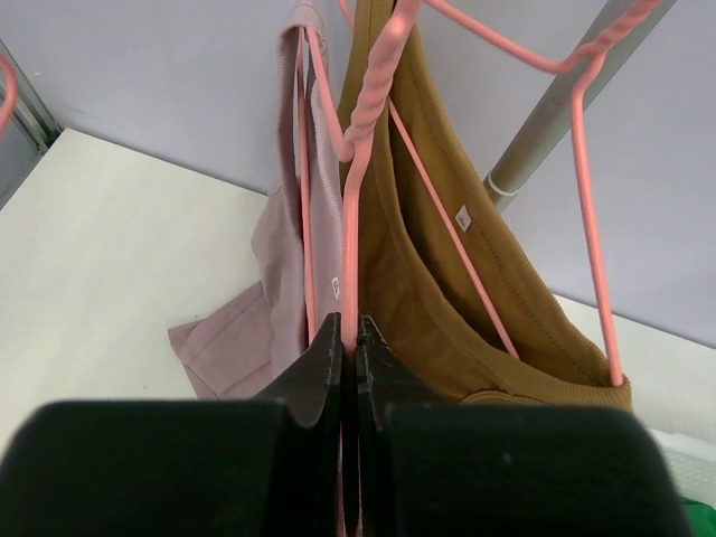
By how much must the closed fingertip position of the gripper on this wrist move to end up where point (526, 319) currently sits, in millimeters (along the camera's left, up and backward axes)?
(-90, -6, -81)

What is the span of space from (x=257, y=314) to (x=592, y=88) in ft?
1.393

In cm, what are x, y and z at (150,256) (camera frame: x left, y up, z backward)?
(25.7, 1.9, -53.3)

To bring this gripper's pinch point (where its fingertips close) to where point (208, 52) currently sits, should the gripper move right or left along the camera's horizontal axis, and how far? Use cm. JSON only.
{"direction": "left", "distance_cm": 14.2}

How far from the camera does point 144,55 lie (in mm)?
438

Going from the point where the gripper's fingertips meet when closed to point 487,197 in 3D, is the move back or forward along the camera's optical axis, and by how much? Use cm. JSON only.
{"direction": "forward", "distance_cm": 8.3}

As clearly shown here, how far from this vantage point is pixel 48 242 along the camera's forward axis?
517 millimetres

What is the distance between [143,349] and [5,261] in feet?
0.643

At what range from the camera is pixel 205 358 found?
0.491 metres

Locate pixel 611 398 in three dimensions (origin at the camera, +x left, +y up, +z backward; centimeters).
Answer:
(-10.6, -5.3, -18.2)

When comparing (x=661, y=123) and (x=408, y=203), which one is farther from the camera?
(x=661, y=123)

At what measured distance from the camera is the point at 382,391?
84mm

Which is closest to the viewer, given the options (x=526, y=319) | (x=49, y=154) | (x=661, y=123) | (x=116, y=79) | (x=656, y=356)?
(x=526, y=319)

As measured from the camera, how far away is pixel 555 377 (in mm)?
204

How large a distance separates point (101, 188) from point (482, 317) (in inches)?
20.59

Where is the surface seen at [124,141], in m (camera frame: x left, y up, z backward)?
(0.319, 0.178, -0.586)

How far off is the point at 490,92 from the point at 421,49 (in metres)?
0.152

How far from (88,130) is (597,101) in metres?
0.610

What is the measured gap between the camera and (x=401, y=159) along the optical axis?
11.25 inches

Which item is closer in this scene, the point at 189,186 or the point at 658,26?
the point at 658,26

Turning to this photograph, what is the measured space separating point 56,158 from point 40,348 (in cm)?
25.6

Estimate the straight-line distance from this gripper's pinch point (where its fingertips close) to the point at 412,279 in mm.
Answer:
163

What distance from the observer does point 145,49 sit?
0.431m

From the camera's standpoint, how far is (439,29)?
1.083 ft

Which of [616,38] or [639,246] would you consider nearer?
[616,38]

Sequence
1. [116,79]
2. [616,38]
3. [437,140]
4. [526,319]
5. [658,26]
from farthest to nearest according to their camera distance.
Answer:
[116,79]
[658,26]
[437,140]
[526,319]
[616,38]

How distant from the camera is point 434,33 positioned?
0.333 meters
